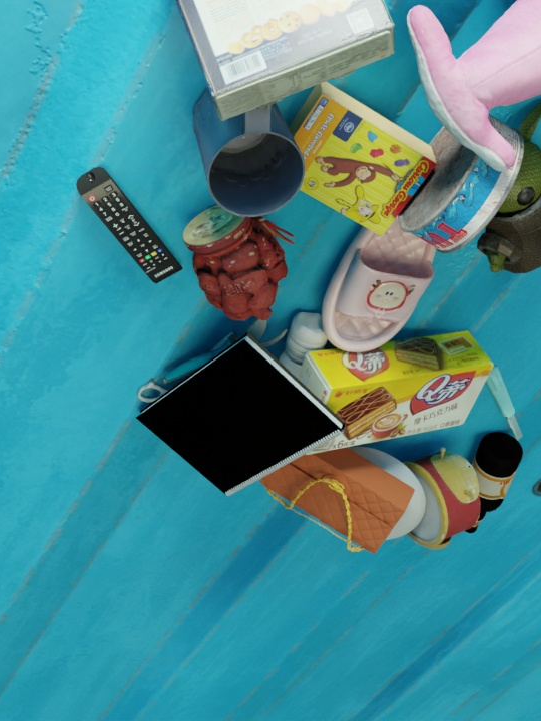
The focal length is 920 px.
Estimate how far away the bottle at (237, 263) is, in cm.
91.1
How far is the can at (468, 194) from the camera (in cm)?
84.6
